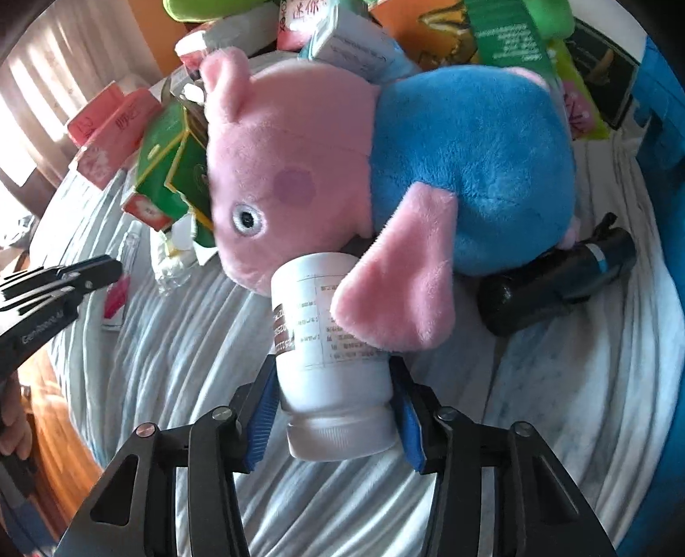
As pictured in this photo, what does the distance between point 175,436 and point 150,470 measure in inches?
0.77

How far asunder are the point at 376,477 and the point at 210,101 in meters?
0.18

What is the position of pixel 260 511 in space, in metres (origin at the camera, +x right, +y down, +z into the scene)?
(-0.039, 0.111, 0.088)

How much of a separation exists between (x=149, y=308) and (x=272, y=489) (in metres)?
0.14

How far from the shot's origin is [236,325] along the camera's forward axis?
0.14m

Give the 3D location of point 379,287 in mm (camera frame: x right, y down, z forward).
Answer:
(12, 3, 84)

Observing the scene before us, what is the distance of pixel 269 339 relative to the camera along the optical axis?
0.13 m

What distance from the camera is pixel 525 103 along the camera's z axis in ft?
0.19

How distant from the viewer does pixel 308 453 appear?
0.08 meters

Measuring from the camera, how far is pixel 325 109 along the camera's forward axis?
8.3 centimetres

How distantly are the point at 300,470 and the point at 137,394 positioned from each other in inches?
4.43

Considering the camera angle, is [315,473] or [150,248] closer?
[315,473]

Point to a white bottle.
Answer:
(336, 378)

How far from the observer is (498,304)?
0.11 meters

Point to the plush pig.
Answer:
(362, 169)

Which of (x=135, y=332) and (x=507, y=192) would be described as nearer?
(x=507, y=192)

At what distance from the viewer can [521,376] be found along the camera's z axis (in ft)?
0.34

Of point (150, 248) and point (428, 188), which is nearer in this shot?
point (428, 188)

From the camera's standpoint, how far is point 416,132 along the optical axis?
3.22 inches
